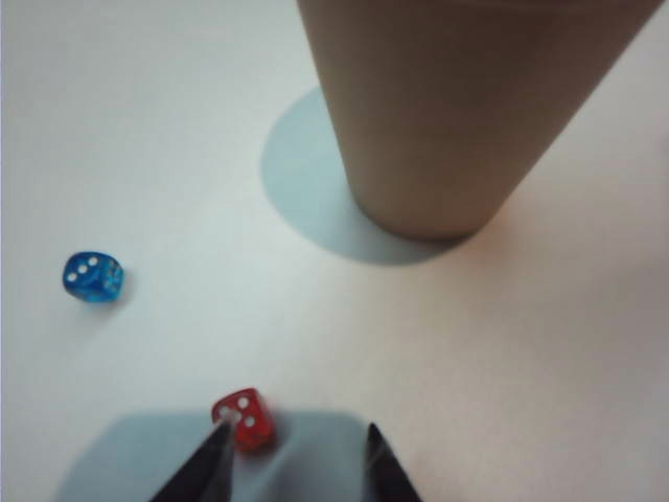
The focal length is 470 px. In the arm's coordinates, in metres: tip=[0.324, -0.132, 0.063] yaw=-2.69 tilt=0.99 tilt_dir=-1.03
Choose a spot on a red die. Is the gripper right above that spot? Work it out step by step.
Red die: at (254, 431)
Spot straight below the gripper: (321, 455)
Gap right in the image ≈ -0.014 m
Gap up in the image ≈ 0.005 m
Image right, in the arm's axes = (cos(yaw), sin(yaw)) = (cos(-2.69), sin(-2.69)) = (-0.900, -0.436)
Image up, in the arm's axes = (-sin(yaw), cos(yaw)) = (0.436, -0.900)
Move = gap right * image right + gap up * image up = -0.014 * (-0.900, -0.436) + 0.005 * (0.436, -0.900) = (0.015, 0.002) m
New position = tip + move = (0.324, -0.132) + (0.015, 0.002) = (0.339, -0.130) m
Length of the move = sqrt(0.015^2 + 0.002^2) = 0.015 m
Lined up (within 0.02 m)? 0.015 < 0.02, so yes
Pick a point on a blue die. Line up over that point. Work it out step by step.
Blue die: at (91, 274)
Spot straight below the gripper: (321, 455)
Gap right in the image ≈ -0.063 m
Gap up in the image ≈ 0.044 m
Image right, in the arm's axes = (cos(yaw), sin(yaw)) = (cos(-2.69), sin(-2.69)) = (-0.900, -0.436)
Image up, in the arm's axes = (-sin(yaw), cos(yaw)) = (0.436, -0.900)
Move = gap right * image right + gap up * image up = -0.063 * (-0.900, -0.436) + 0.044 * (0.436, -0.900) = (0.076, -0.012) m
New position = tip + move = (0.324, -0.132) + (0.076, -0.012) = (0.400, -0.144) m
Length of the move = sqrt(0.076^2 + (-0.012)^2) = 0.077 m
Already lined up (within 0.02 m)? 0.077 >= 0.02, so no
